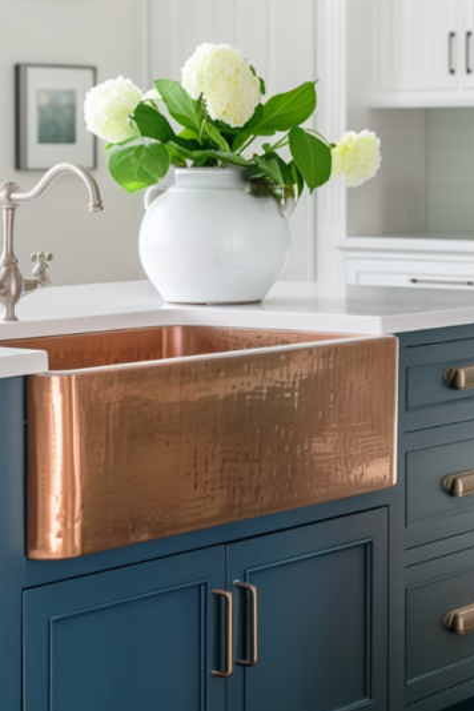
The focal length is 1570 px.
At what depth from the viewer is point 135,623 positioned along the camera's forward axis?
244 cm

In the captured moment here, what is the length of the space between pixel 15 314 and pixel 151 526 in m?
0.58

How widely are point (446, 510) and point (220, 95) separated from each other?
3.05ft

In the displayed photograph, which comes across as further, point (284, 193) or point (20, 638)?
point (284, 193)

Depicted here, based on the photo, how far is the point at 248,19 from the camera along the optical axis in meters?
5.81

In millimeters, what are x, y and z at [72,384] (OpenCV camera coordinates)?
(-235, 41, 2241)

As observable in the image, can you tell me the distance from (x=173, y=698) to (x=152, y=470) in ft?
1.28

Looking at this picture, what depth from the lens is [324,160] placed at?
3.12 m

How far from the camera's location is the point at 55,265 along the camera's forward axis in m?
5.76

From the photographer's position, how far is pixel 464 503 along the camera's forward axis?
3.19 metres

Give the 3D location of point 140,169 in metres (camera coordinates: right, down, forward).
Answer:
(-0.19, -0.36, 3.04)

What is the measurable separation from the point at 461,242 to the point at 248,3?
1269 millimetres

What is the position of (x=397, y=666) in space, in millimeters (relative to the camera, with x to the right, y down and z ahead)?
(300, 581, 2993)

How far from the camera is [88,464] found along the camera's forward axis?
226 cm

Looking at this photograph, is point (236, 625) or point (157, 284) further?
point (157, 284)

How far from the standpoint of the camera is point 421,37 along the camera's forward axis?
5578 mm

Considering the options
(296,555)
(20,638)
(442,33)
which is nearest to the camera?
(20,638)

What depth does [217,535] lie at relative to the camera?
2564 mm

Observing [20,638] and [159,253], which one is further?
[159,253]

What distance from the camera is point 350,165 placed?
10.6 ft

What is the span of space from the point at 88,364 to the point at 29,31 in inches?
119

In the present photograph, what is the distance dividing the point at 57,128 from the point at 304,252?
101cm

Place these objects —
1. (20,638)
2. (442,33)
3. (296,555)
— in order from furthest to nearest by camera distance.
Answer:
(442,33), (296,555), (20,638)
